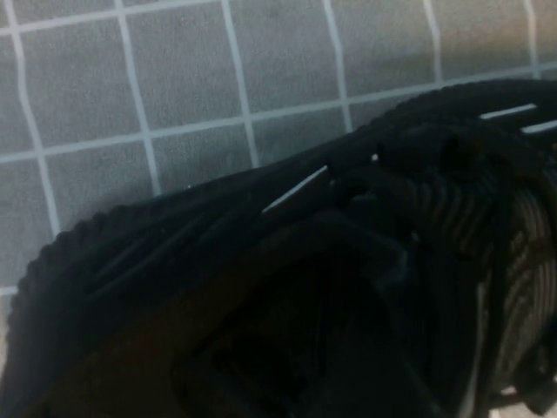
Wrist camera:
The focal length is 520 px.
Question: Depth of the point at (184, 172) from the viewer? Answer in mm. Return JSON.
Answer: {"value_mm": 199}

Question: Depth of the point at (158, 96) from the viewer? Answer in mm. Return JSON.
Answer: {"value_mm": 198}

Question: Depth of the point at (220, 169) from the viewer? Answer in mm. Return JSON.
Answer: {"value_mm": 200}

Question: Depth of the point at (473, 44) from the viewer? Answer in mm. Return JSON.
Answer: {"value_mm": 208}

